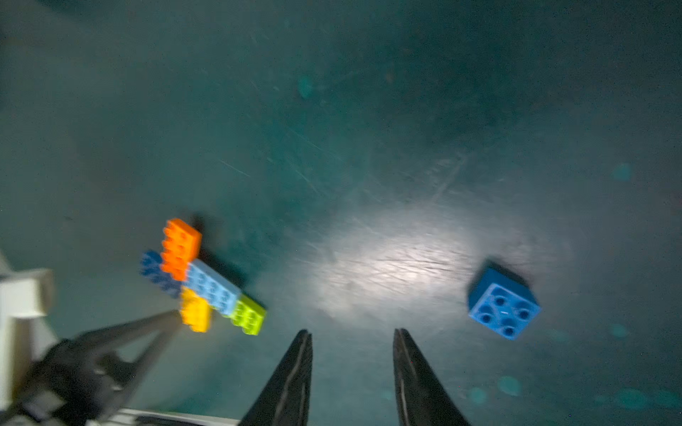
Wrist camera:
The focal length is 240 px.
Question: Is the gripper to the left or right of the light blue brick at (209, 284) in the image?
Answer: right

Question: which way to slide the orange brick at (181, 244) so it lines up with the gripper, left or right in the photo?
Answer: right

